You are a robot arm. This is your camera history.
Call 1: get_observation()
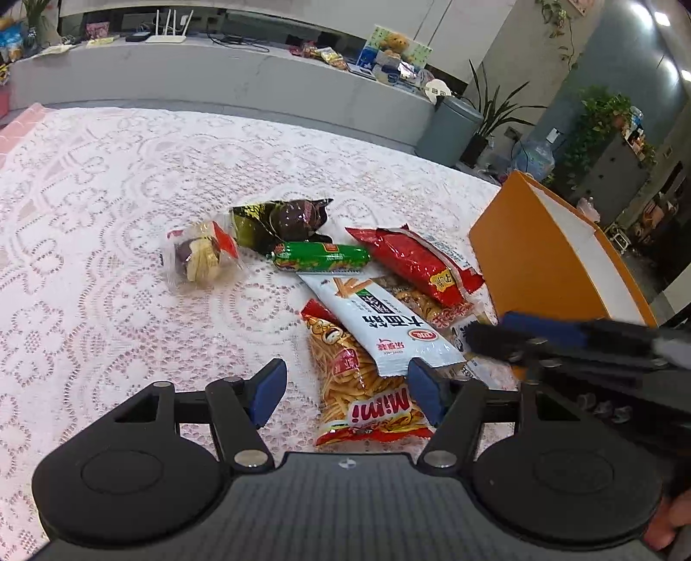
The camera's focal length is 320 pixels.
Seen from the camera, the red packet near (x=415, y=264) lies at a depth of 27 centimeters.
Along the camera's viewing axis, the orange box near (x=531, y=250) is 30 centimeters out.
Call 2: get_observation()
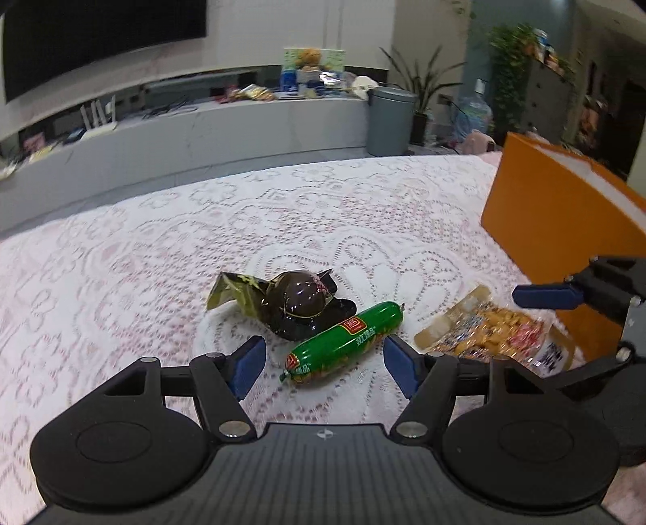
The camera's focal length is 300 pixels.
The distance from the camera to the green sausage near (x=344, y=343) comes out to 17 centimeters.
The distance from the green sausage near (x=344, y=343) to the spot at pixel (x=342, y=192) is 23 centimeters.
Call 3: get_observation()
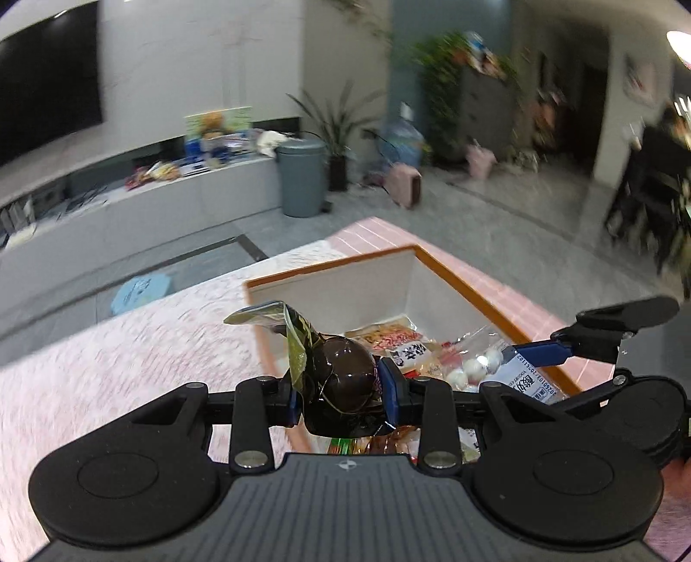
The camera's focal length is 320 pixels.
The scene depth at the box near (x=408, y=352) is 34 centimeters.
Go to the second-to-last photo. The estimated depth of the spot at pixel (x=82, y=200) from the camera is 116 centimeters.
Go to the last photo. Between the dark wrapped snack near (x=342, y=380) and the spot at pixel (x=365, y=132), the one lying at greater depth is the spot at pixel (x=365, y=132).
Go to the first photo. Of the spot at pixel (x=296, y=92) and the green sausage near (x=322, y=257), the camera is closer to the green sausage near (x=322, y=257).
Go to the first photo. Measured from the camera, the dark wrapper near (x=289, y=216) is 27 centimeters away.
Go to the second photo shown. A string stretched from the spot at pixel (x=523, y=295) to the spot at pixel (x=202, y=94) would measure 179 centimeters.
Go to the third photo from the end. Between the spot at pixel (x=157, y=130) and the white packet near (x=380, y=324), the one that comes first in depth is the white packet near (x=380, y=324).
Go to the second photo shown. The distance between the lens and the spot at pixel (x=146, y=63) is 108 centimeters.
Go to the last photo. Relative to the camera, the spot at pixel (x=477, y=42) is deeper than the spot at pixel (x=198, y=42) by 97 centimeters.
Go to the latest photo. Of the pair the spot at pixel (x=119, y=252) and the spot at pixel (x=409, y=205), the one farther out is the spot at pixel (x=409, y=205).
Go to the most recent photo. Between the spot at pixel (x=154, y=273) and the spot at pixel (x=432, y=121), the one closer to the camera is the spot at pixel (x=154, y=273).
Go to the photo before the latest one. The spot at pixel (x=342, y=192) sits 36 centimeters from the camera.
